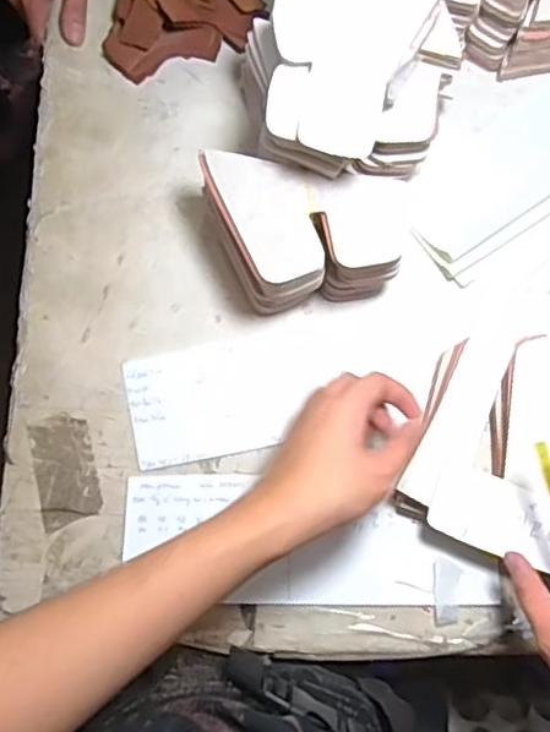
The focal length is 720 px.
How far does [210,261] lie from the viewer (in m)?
0.612

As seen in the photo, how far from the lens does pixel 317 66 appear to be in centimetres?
49.9

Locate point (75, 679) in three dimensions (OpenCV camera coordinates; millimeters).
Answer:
(-99, 156, 364)

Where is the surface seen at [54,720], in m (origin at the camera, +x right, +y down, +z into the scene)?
(-0.108, 0.173, 0.358)

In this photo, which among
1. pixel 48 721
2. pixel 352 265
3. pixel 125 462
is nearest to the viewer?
pixel 48 721

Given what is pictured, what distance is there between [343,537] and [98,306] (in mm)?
279

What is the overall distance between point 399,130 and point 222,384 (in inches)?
9.63

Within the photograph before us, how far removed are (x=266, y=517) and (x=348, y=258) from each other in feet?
0.655

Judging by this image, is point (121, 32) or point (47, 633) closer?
point (47, 633)

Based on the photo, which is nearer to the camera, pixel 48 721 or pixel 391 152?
pixel 48 721

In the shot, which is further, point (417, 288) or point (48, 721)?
point (417, 288)

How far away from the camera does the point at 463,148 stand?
24.61 inches

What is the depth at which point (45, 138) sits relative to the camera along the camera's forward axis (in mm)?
640

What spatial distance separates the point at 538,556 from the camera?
522mm

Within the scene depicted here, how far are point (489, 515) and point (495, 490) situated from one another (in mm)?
20

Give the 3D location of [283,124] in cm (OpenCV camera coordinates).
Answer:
(0.6, -16.6, 49.1)

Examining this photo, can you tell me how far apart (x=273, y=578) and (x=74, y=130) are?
0.423 metres

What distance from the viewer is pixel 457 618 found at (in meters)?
0.552

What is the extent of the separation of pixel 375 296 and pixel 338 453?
0.638ft

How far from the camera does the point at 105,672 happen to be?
37.4 centimetres

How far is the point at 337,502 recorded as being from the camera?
1.447 ft

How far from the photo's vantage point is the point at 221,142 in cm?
63.6

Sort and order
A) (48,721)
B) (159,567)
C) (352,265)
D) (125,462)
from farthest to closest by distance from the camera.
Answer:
(125,462), (352,265), (159,567), (48,721)
